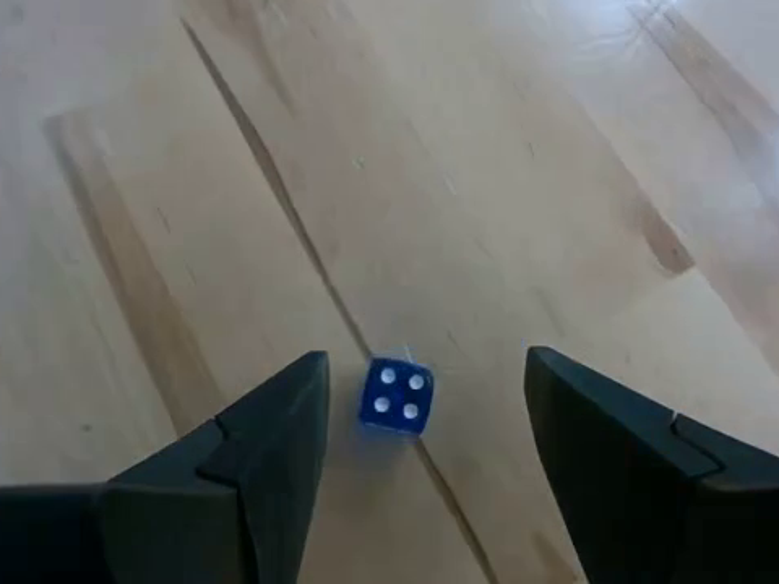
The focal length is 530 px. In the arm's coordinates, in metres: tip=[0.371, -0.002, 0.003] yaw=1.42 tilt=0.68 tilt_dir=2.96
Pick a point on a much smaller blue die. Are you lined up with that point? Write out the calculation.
Much smaller blue die: at (400, 380)
Going straight down, the gripper lands at: (438, 379)
Gap right in the image ≈ -0.009 m
Gap up in the image ≈ 0.000 m
Image right, in the arm's axes = (cos(yaw), sin(yaw)) = (cos(1.42), sin(1.42)) = (0.150, 0.989)
Image up, in the arm's axes = (-sin(yaw), cos(yaw)) = (-0.989, 0.150)
Move = gap right · image right + gap up · image up = -0.009 · (0.150, 0.989) + 0.000 · (-0.989, 0.150) = (-0.001, -0.009) m
Target = tip + move = (0.371, -0.002) + (-0.001, -0.009) = (0.370, -0.011) m
Length of the move = √((-0.001)² + (-0.009)²) = 0.009 m
Lined up (within 0.02 m)? 0.009 < 0.02, so yes
